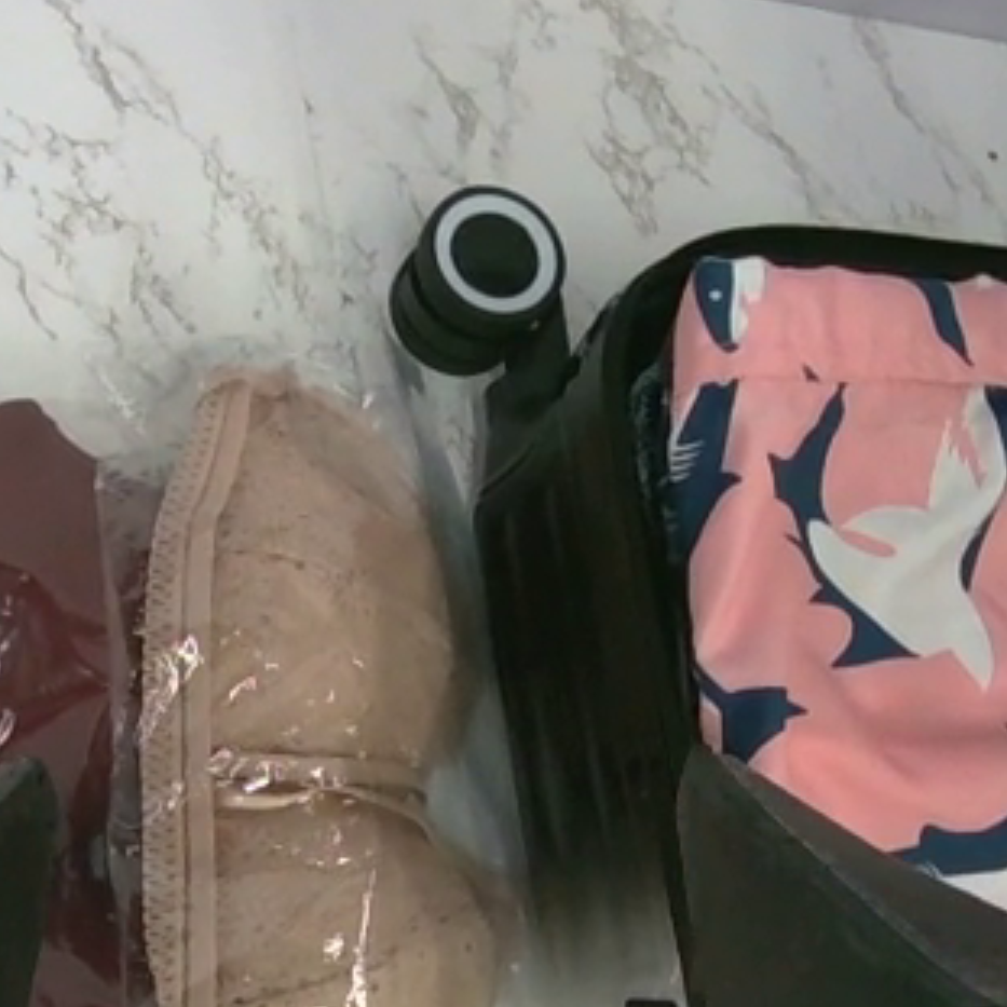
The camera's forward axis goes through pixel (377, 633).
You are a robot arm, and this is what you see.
1. If the camera's axes are x right, y down, z forward, what are the coordinates of the black wheel relative to the camera, in centimetres?
3.8, -12.9, 45.2
